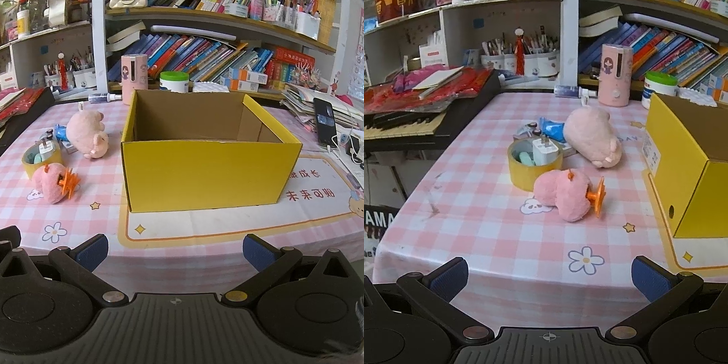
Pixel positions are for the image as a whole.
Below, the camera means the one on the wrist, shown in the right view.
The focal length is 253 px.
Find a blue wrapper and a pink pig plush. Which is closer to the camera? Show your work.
Blue wrapper: at (553, 128), depth ≈ 43.2 cm
Pink pig plush: at (594, 137), depth ≈ 37.6 cm
Comparison: 37.6 < 43.2
Closer to the camera: pink pig plush
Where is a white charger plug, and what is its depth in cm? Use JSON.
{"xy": [545, 151], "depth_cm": 35.6}
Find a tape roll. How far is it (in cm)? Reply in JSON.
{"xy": [530, 170], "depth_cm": 34.5}
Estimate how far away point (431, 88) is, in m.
0.58
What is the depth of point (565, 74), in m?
0.67
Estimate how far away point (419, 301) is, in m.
0.07
